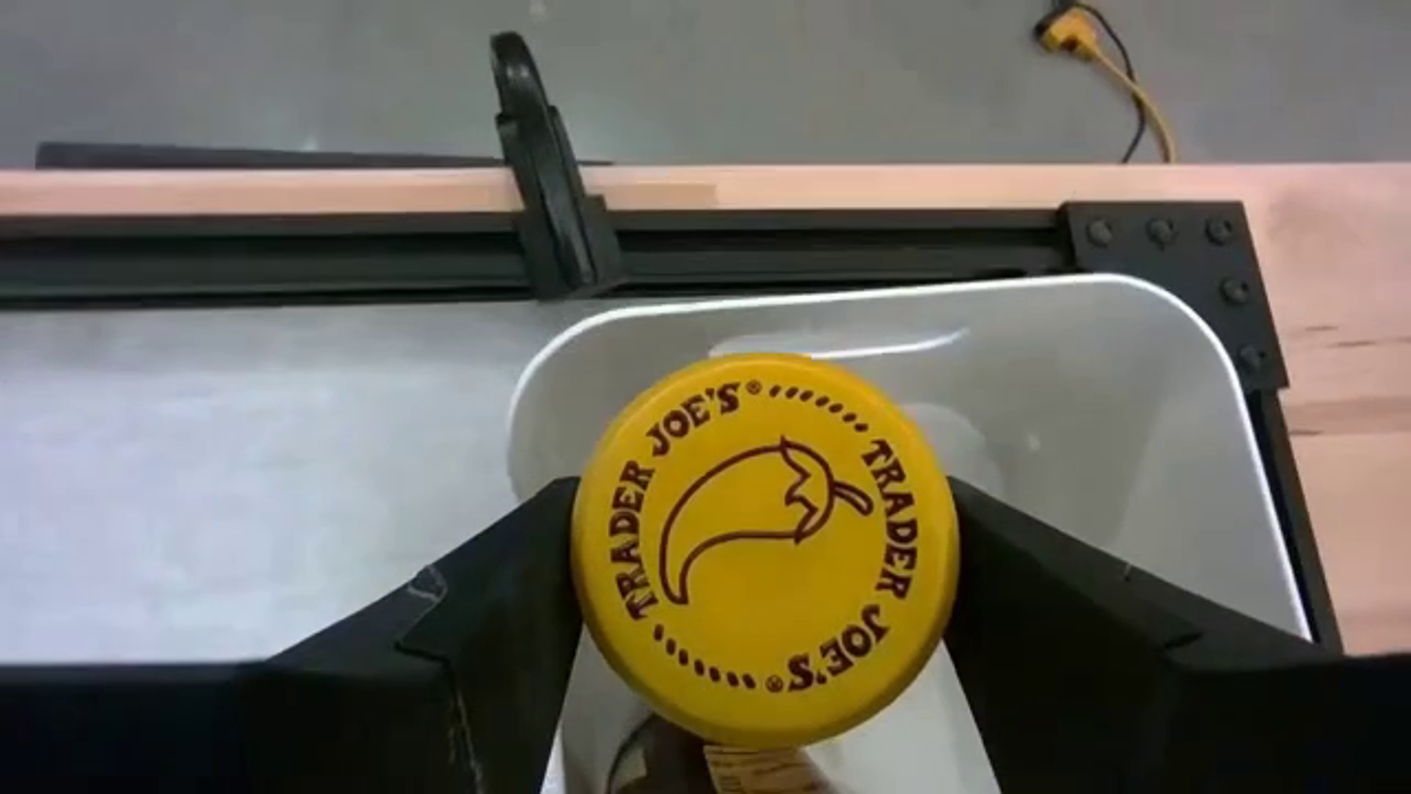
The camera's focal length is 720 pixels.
Q1. For a 3 centimetres opening, is the lid at (x=766, y=543) narrow enough?
A1. Nope.

